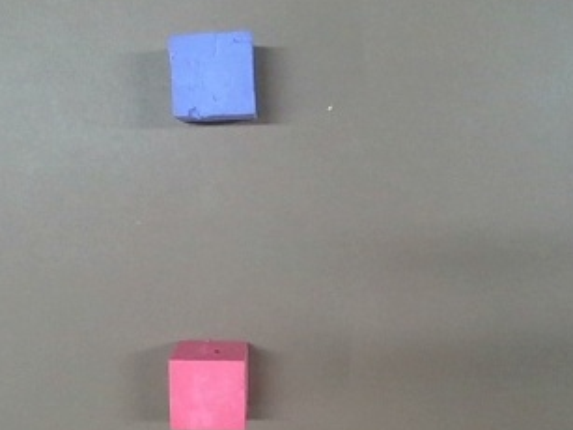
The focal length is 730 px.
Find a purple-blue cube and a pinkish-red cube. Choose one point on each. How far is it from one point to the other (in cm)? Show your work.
Purple-blue cube: at (213, 81), depth ~ 52.9 cm
Pinkish-red cube: at (209, 384), depth ~ 57.0 cm
Gap across the image ~ 22.6 cm
Depth gap = 57.0 - 52.9 = 4.1 cm
Total distance = sqrt(gap across the image**2 + depth gap**2) = sqrt(22.6**2 + 4.1**2) = 23.0 cm
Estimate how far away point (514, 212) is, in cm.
60.0
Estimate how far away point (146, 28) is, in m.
0.58
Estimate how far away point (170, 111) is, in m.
0.59
